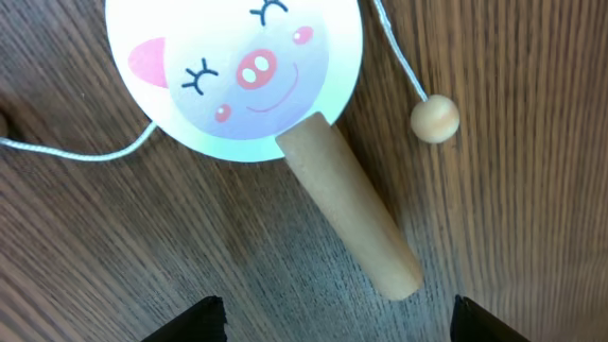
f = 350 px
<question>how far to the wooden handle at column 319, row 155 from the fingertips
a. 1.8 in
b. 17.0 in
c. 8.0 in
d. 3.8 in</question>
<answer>a</answer>
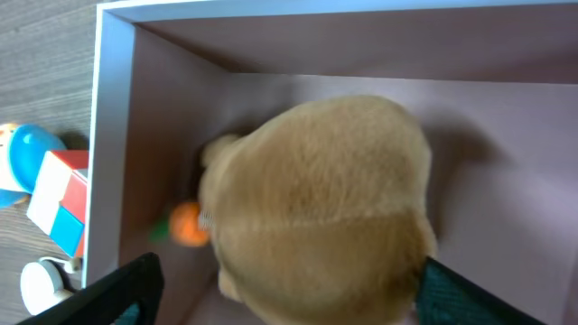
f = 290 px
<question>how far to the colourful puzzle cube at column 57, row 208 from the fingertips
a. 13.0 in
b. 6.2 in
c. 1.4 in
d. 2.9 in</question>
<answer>b</answer>
